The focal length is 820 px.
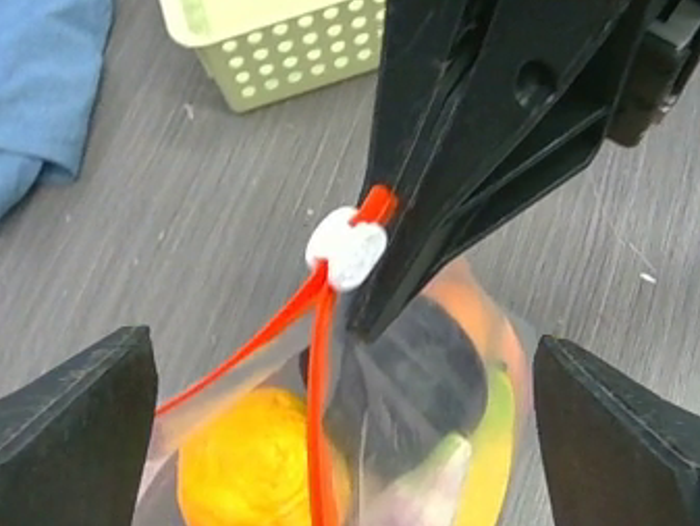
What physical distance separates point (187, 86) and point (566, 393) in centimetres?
45.0

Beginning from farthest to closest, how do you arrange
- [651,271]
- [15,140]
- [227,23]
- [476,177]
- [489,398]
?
[227,23], [15,140], [651,271], [489,398], [476,177]

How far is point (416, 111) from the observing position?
167mm

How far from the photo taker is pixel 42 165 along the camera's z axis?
500mm

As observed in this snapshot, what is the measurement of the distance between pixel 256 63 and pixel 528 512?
0.939ft

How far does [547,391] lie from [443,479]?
125mm

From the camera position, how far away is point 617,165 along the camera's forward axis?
0.47 meters

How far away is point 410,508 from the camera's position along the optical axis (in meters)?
0.25

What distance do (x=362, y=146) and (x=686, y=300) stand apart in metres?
0.20

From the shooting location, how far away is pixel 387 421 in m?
0.24

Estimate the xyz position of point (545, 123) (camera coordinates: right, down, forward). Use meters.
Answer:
(0.045, -0.032, 0.186)

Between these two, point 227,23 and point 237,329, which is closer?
point 237,329

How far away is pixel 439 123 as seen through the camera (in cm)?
16.7

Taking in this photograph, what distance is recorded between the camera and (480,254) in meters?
0.46

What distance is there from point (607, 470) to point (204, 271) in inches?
15.38

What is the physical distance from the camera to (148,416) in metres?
0.14

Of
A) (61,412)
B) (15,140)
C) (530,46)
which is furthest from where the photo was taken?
(15,140)

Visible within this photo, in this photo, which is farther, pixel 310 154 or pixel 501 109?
pixel 310 154

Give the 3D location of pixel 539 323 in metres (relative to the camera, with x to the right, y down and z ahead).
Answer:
(0.102, 0.032, 0.439)

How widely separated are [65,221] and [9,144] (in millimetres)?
56

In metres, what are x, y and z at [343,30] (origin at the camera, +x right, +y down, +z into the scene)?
(-0.004, -0.134, 0.467)

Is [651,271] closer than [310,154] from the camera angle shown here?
Yes

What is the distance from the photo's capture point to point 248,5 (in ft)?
1.80
